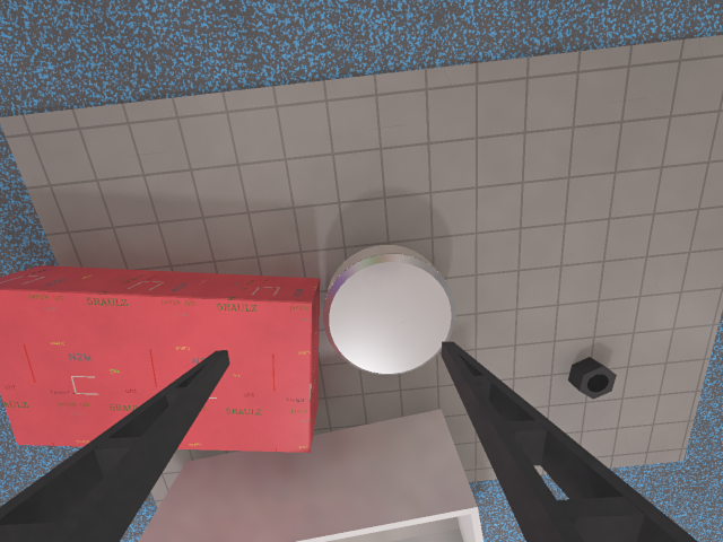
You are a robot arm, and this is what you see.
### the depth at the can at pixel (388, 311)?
About 19.0 cm

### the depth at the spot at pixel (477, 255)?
About 21.7 cm

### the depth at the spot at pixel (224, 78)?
About 18.5 cm

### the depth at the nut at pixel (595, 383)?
About 24.4 cm

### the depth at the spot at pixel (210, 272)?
About 21.7 cm

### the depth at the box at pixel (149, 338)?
About 18.1 cm

